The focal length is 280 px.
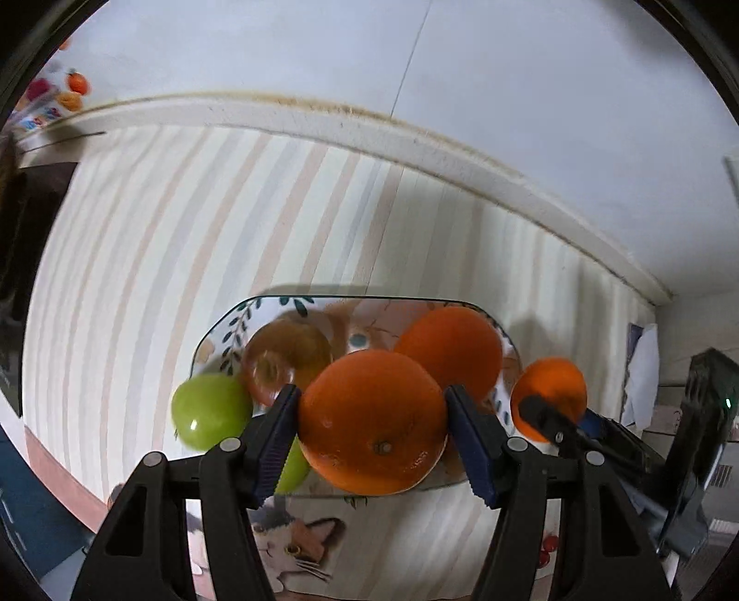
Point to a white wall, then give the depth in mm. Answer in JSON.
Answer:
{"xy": [508, 93], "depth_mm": 148}

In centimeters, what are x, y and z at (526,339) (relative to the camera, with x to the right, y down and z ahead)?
(15.9, 2.6, 25.9)

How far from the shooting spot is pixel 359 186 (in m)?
0.250

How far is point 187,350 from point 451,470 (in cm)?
24.6

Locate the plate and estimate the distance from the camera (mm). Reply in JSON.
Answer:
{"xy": [240, 324], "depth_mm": 198}

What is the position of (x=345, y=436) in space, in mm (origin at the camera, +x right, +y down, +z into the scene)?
(-9, 41, 89)

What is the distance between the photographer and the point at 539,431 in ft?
0.482

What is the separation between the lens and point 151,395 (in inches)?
7.60

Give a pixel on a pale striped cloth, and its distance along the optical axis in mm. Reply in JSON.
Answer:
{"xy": [139, 259], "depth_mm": 205}

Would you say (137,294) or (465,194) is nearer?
(137,294)

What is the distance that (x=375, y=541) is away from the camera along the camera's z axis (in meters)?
0.208

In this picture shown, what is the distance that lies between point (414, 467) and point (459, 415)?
2.5 centimetres

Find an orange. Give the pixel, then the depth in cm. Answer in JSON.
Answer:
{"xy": [372, 421], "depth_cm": 9.0}

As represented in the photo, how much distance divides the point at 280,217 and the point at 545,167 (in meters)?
0.256

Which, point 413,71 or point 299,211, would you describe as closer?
point 413,71

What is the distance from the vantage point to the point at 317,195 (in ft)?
0.794

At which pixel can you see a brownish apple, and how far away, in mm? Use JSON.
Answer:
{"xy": [287, 358], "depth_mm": 159}

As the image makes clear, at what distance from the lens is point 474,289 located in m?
0.256

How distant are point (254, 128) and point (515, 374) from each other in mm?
357

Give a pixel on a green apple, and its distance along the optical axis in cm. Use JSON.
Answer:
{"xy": [210, 412], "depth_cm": 14.4}

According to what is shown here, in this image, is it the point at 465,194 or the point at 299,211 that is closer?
the point at 299,211

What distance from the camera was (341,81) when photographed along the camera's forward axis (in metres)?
0.179

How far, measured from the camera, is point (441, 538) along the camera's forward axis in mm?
218
